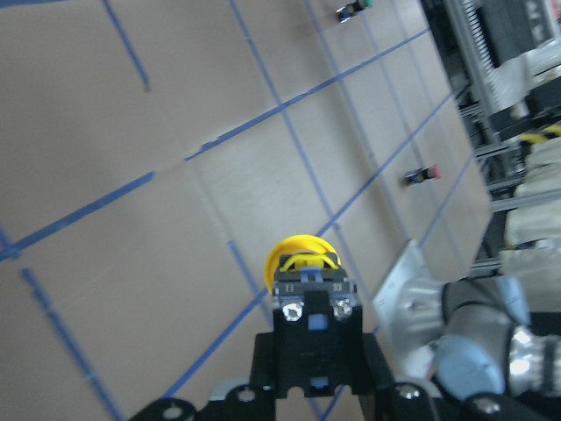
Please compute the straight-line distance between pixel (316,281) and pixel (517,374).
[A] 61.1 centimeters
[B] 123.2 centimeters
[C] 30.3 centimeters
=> A
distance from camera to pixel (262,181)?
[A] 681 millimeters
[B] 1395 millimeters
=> A
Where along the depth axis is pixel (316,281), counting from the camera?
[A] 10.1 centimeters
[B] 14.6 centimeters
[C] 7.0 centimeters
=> B
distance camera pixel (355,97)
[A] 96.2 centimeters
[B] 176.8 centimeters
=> A
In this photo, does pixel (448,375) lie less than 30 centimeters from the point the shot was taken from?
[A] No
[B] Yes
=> A
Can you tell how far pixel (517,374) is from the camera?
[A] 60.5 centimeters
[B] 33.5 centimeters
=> A
